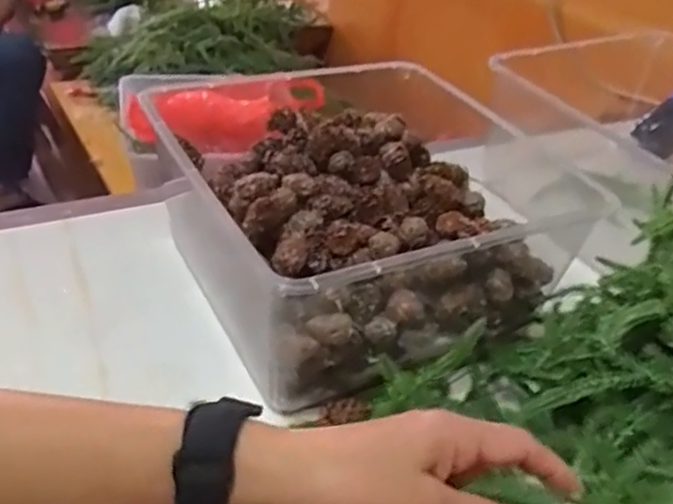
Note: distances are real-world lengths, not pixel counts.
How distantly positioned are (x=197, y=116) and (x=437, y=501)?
3.098 feet

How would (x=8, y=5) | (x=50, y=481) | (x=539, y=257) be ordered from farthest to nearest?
(x=8, y=5), (x=539, y=257), (x=50, y=481)

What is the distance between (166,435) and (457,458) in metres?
0.136

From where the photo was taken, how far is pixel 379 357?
20.47 inches

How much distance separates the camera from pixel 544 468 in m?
0.339

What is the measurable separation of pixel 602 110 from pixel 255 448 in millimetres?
832

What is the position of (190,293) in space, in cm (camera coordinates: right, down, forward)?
(-15.0, 4.2, 68.6)

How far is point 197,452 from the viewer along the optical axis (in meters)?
0.295

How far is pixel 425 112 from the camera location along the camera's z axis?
1446mm

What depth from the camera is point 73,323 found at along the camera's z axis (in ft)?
2.206

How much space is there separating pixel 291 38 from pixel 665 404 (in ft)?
5.434

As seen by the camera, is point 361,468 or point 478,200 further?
point 478,200

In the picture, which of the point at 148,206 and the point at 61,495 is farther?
the point at 148,206

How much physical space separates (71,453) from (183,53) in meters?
1.231

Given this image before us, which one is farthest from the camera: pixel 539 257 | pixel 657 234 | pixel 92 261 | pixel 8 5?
pixel 8 5

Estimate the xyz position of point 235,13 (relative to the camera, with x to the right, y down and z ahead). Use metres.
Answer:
(-0.223, -0.523, 1.471)

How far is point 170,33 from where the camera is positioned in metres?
1.376

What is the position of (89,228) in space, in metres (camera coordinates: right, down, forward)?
(-0.246, -0.023, 0.661)

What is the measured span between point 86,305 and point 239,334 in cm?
21.6

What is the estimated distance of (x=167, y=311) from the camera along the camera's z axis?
0.691 metres

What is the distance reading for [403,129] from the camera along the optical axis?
66.2 centimetres

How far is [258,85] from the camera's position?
3.785 feet

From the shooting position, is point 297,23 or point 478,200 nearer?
point 478,200
